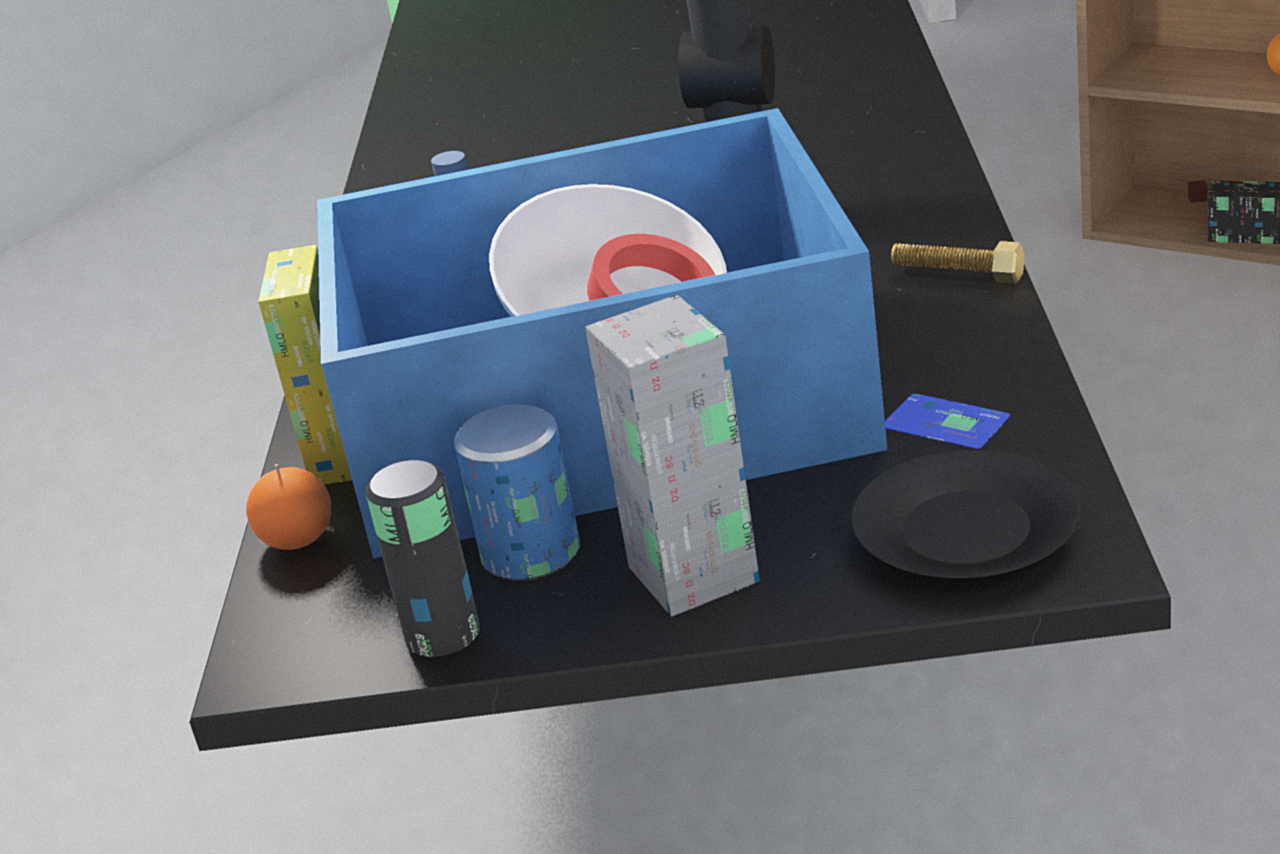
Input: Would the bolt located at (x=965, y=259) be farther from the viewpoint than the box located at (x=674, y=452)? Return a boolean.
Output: true
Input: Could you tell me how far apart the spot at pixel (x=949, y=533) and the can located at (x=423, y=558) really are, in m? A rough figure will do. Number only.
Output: 0.4
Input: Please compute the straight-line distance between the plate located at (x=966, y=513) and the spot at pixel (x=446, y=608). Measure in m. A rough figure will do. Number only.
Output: 0.4
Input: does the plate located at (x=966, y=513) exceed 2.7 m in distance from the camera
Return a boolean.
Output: false
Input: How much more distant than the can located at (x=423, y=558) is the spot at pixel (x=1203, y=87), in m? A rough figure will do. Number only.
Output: 1.7
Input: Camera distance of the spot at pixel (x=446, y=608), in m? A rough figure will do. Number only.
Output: 1.3
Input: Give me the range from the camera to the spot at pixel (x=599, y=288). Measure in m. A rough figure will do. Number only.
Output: 1.4
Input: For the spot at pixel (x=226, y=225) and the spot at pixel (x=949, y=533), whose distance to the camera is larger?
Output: spot at pixel (x=226, y=225)
